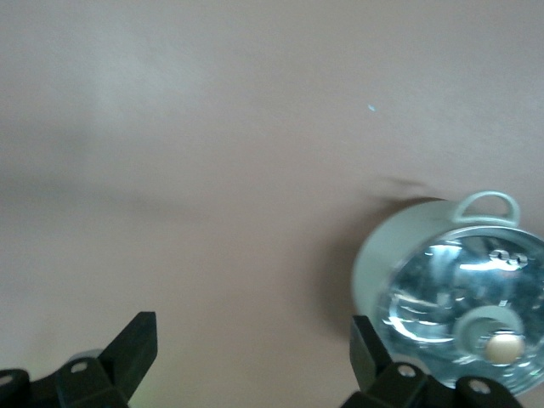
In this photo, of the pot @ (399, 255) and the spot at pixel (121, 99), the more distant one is the spot at pixel (121, 99).
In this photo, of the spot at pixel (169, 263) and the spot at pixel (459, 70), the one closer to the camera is the spot at pixel (459, 70).
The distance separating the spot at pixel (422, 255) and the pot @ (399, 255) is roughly 2.5cm.
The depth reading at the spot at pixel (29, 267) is 55.2cm.
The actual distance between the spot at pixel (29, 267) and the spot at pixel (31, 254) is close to 2.4cm.
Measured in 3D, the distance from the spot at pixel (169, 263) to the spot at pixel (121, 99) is 26.4cm.
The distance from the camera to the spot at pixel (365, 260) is 46.2cm.
